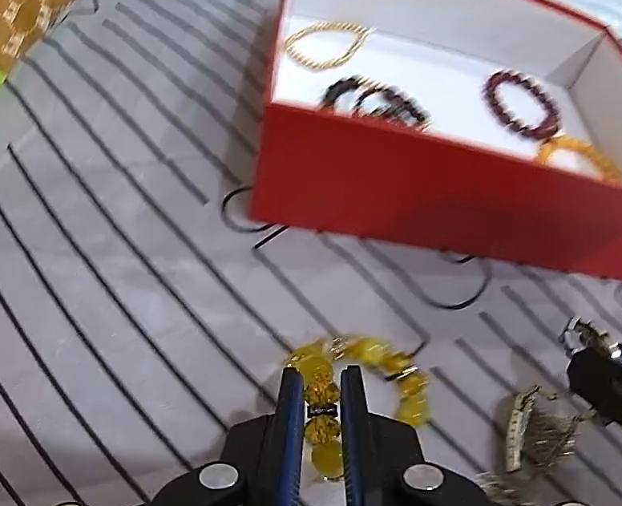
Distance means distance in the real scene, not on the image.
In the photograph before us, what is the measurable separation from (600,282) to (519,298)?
0.059 meters

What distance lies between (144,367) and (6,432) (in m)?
0.057

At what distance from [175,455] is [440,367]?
0.345 ft

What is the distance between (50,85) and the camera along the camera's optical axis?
0.743 feet

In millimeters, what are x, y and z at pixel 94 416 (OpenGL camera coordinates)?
(-74, -56, -150)

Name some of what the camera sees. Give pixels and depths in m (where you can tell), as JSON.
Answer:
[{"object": "red box", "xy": [473, 192], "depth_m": 0.181}, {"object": "yellow bead bracelet", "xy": [383, 382]}]

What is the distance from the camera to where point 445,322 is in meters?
0.198

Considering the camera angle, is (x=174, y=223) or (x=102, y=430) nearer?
(x=102, y=430)

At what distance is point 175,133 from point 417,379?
0.154m

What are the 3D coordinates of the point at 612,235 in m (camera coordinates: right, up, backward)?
(0.139, 0.008, -0.197)

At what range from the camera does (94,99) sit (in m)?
0.226

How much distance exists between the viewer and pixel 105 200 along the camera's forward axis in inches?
7.73

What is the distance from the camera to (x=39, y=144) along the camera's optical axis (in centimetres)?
20.5

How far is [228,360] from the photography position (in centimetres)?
17.2

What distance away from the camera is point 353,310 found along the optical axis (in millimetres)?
193

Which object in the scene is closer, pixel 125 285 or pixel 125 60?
pixel 125 285

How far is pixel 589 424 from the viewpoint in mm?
184
